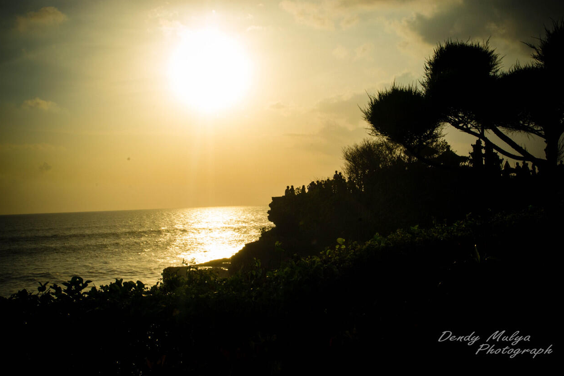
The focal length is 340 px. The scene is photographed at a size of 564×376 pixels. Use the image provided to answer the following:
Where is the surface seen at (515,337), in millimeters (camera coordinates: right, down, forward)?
(2978, 1909, 4297)

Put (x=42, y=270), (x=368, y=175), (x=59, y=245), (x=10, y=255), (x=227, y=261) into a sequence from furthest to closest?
1. (x=59, y=245)
2. (x=10, y=255)
3. (x=42, y=270)
4. (x=227, y=261)
5. (x=368, y=175)

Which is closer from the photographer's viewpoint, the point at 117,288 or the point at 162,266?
the point at 117,288

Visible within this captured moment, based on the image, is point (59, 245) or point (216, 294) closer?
point (216, 294)

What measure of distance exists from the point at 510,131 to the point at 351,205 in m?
10.8

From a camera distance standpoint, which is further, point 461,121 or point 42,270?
point 42,270

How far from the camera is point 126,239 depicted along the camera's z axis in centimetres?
8015

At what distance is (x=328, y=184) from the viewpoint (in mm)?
27026

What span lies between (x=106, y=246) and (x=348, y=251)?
7215cm

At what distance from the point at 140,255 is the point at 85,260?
25.5 ft

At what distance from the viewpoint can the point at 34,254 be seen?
5862 cm

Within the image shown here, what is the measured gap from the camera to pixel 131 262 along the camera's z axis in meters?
48.0

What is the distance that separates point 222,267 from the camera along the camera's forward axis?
95.6ft

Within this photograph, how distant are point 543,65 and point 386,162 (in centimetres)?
1496

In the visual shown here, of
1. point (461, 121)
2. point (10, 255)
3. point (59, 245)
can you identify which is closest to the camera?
point (461, 121)

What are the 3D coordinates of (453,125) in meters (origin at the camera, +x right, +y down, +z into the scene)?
(10.29, -3.72, 20.17)

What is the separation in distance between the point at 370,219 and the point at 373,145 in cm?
1397

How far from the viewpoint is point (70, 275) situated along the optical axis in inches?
1582

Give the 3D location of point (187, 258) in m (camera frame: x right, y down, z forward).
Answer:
(-14.79, 11.05, 53.12)

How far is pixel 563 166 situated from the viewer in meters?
20.1

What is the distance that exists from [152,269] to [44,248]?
37901 mm

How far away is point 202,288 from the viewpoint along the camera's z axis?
4.60 m

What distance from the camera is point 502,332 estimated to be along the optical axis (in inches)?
172
